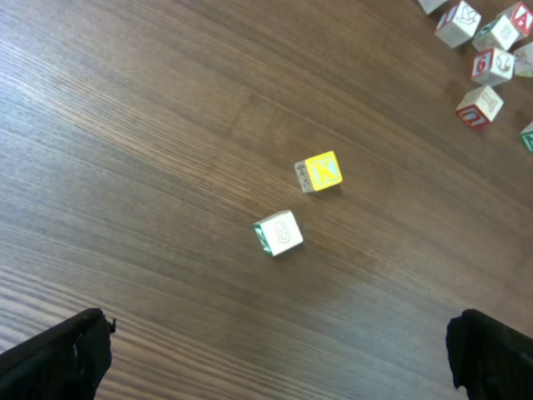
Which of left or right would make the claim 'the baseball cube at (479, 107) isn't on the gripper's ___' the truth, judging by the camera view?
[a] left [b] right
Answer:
a
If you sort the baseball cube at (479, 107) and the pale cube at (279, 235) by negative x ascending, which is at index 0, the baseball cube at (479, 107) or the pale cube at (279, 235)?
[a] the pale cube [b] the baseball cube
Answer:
b
